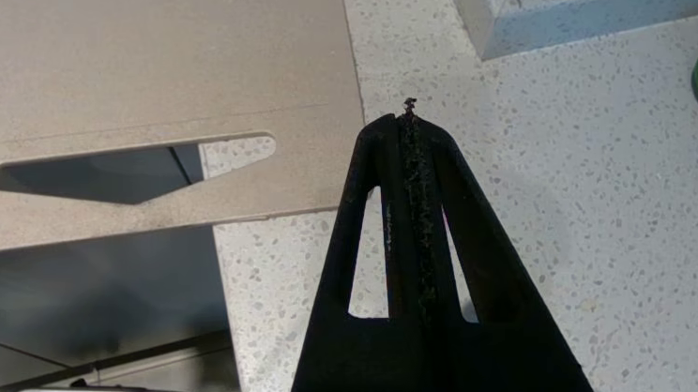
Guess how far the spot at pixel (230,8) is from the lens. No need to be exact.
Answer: 36cm
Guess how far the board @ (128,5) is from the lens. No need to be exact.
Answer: 36cm
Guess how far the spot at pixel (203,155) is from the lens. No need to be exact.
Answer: 33cm
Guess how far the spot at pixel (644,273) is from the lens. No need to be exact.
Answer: 30cm
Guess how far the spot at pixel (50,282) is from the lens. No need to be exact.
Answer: 63cm
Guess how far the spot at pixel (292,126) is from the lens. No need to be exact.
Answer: 33cm
